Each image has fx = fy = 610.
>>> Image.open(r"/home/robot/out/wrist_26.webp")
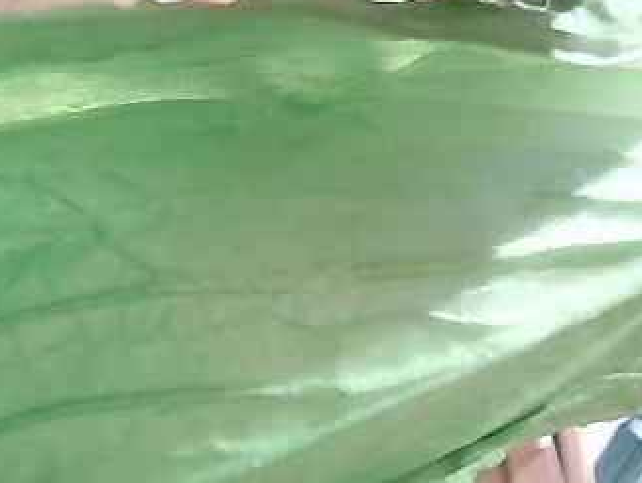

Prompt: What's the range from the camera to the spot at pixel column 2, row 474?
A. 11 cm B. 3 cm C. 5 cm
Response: A

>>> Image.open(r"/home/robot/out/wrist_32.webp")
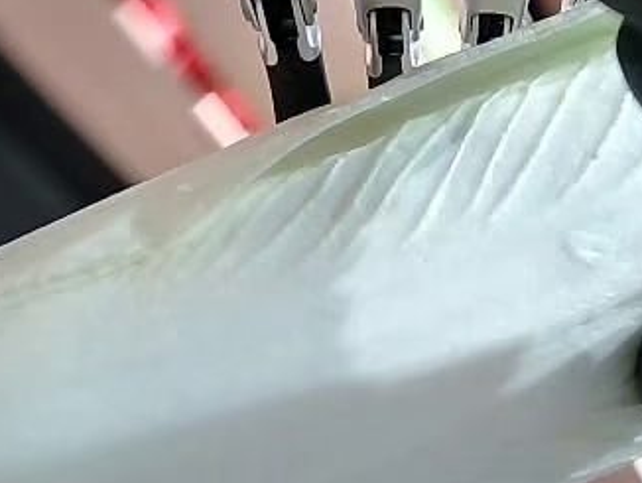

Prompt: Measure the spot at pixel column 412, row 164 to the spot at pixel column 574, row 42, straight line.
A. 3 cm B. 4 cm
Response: B

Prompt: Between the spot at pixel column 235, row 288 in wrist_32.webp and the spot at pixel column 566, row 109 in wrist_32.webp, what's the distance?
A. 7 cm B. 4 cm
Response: A

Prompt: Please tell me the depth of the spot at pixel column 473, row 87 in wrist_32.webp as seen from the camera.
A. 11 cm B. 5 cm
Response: A

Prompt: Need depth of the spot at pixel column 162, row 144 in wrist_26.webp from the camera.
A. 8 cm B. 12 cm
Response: B

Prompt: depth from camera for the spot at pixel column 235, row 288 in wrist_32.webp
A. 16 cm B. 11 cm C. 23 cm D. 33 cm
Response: B

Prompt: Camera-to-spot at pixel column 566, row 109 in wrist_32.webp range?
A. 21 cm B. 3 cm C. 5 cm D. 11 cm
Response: D

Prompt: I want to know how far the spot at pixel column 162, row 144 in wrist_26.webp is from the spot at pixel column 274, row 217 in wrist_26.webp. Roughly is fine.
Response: 3 cm.

